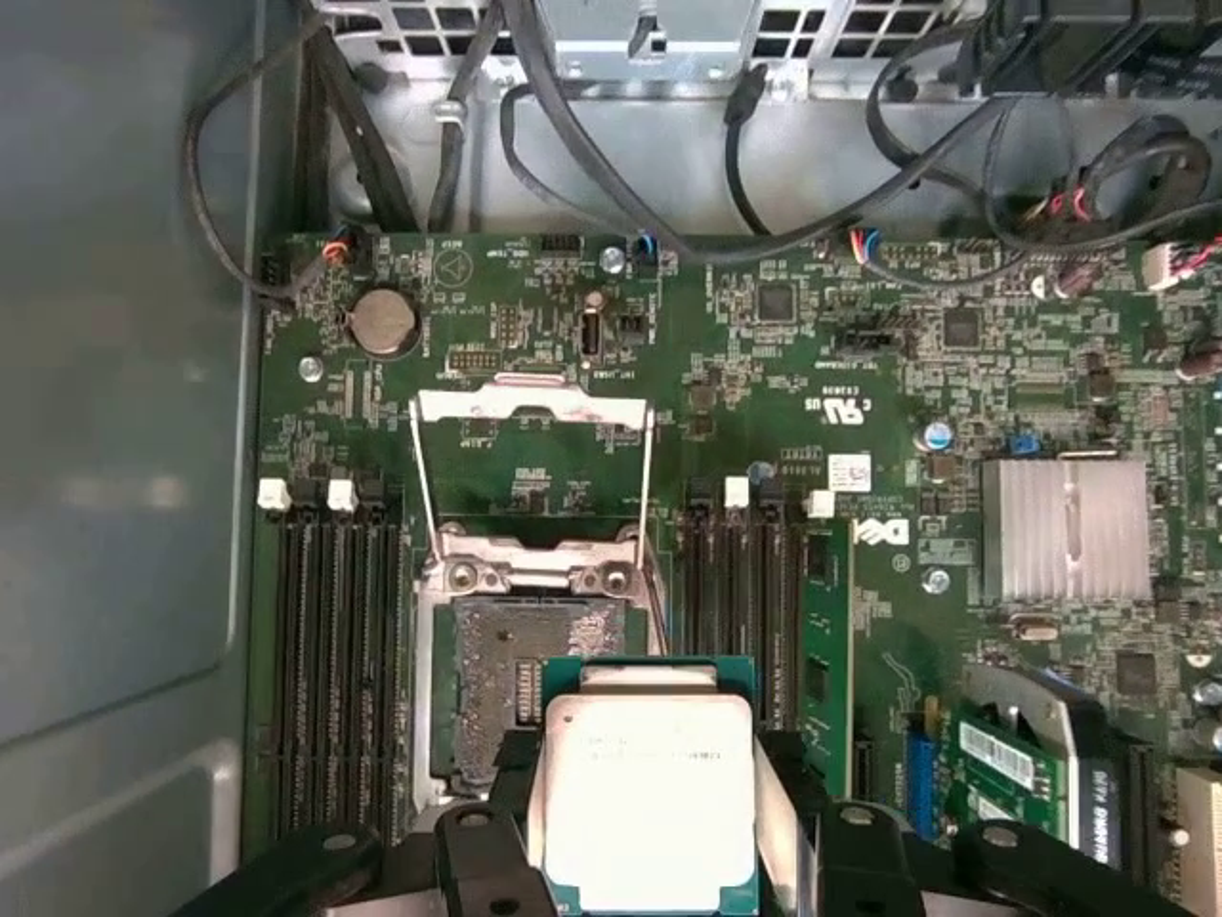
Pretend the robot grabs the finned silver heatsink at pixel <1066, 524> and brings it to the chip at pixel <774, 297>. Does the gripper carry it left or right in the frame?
left
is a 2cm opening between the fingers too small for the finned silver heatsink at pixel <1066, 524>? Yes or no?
Yes.
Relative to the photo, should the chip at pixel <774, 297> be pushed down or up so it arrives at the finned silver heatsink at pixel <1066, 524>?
down
